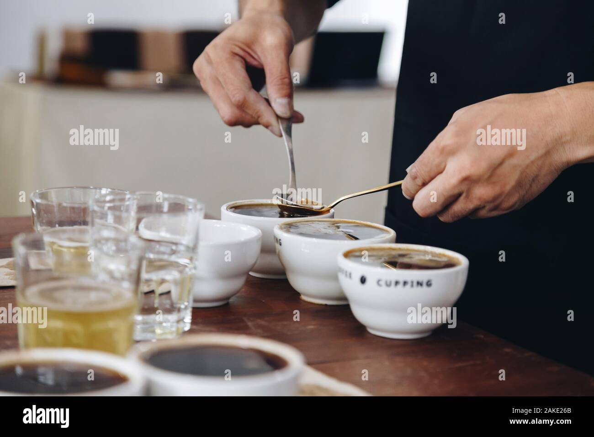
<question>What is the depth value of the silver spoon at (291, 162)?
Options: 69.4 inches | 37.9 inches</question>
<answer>37.9 inches</answer>
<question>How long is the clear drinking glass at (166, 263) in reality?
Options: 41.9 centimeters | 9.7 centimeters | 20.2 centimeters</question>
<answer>9.7 centimeters</answer>
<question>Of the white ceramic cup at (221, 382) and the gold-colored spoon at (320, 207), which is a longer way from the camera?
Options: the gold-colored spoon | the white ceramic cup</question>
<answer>the gold-colored spoon</answer>
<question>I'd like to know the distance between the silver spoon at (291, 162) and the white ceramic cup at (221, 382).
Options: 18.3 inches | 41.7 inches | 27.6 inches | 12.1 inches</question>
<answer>18.3 inches</answer>
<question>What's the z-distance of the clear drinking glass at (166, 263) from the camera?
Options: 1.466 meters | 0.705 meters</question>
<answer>0.705 meters</answer>
